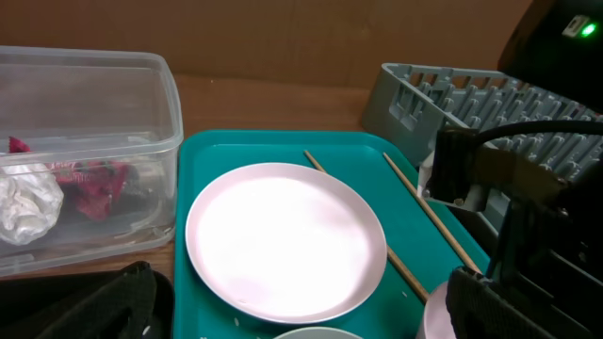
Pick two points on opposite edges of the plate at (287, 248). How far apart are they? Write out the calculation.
Physical size ~ 18.0 cm
Edge pixels: (187, 243), (385, 243)
Apparent size = 385 - 187 = 198 px
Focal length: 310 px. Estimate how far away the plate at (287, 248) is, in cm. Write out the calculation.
Depth = focal length * physical size / apparent size = 310 * 18.0 / 198 = 28.2 cm
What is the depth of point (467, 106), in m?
0.57
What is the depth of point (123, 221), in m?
0.25
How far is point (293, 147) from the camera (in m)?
0.42
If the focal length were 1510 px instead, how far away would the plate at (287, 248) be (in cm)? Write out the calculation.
Depth = focal length * physical size / apparent size = 1510 * 18.0 / 198 = 137.3 cm
